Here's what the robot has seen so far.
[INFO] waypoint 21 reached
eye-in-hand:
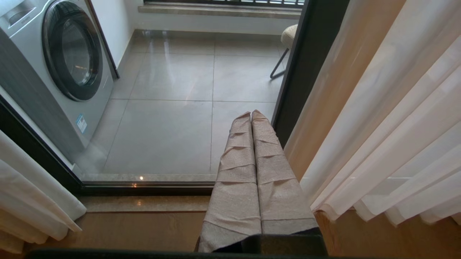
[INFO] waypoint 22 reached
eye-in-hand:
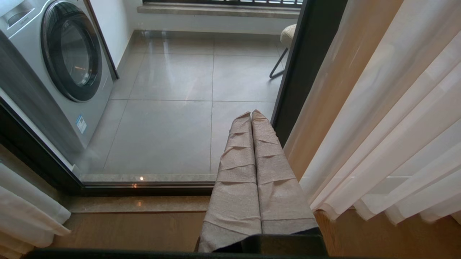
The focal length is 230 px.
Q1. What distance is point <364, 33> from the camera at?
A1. 15.2 inches.

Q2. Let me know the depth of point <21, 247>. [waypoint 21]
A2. 39.1 inches.

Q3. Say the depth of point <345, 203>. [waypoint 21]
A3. 42.3 inches.

